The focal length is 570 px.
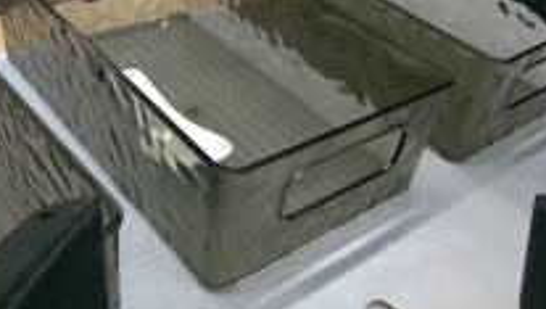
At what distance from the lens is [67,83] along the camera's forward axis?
32.6 cm

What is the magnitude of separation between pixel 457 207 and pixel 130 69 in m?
0.237

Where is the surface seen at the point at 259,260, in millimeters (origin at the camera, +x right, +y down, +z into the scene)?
(-6, 51, 275)

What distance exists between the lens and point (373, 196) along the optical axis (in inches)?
12.60

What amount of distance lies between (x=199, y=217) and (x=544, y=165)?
0.850 ft

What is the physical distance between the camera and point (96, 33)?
44.6cm

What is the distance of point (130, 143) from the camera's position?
11.08 inches

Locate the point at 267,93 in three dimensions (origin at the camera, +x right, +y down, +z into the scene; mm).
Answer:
(-4, -42, 407)

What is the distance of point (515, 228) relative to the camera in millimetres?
334

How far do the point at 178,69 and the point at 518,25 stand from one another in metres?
0.274

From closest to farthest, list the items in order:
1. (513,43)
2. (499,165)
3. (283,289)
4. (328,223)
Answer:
(283,289)
(328,223)
(499,165)
(513,43)

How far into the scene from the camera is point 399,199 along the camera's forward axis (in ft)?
1.121

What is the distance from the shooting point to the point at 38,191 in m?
0.267

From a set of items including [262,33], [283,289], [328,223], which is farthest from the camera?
[262,33]

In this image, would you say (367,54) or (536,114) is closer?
(367,54)

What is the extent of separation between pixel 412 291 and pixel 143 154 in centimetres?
15.0

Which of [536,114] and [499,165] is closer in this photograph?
[499,165]

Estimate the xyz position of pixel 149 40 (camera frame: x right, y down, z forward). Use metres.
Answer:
(-0.095, -0.087, 0.447)

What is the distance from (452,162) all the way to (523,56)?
7.9 cm

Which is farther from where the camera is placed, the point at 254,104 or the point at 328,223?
the point at 254,104

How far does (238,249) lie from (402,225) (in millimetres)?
111

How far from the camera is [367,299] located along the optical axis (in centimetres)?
27.8

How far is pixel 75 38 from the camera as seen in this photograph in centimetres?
29.3
